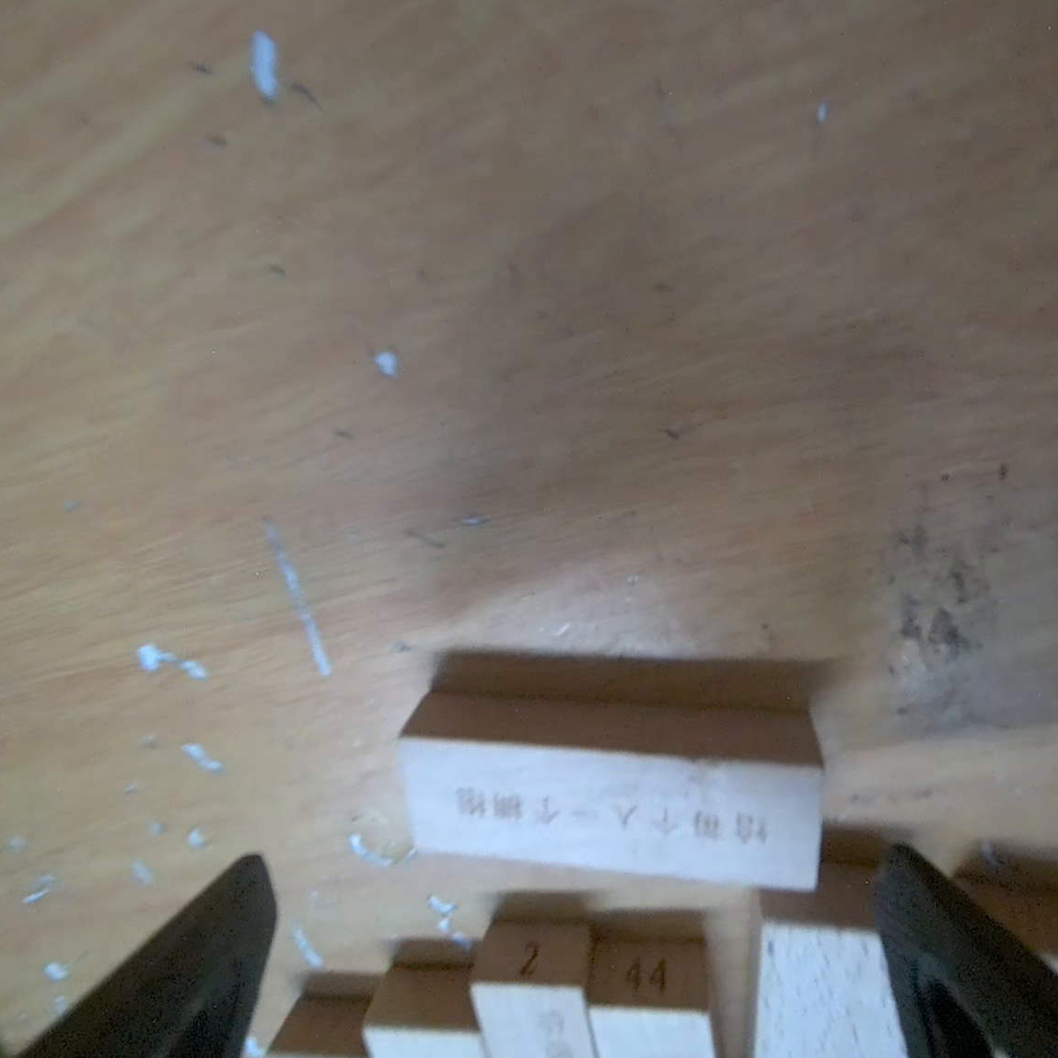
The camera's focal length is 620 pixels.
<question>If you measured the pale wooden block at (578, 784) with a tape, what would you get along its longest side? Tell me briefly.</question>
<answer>Maybe 7.1 centimeters.</answer>
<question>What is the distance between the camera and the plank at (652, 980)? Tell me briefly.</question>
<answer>About 12.4 centimeters from the camera.</answer>
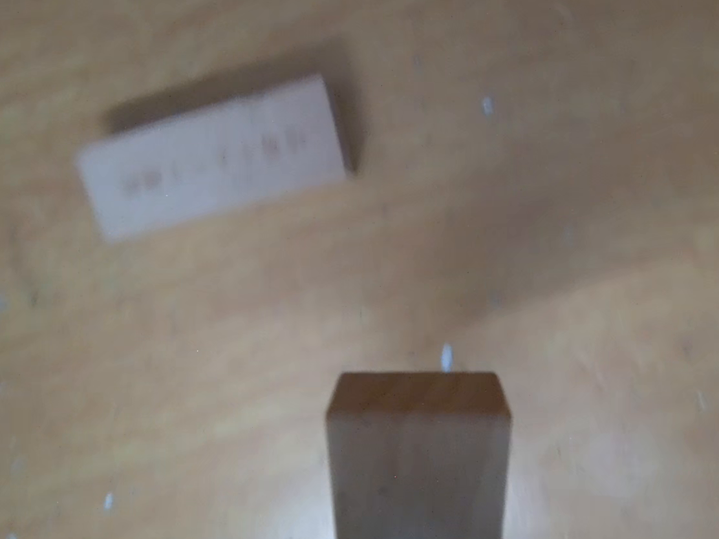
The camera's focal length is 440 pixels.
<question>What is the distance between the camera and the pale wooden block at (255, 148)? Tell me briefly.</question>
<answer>About 11.8 centimeters from the camera.</answer>
